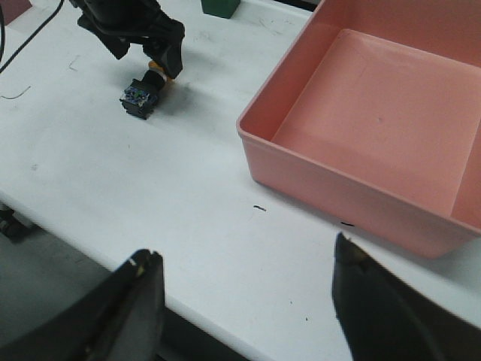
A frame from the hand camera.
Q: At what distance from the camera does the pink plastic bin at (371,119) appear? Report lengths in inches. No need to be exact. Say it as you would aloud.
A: nineteen inches
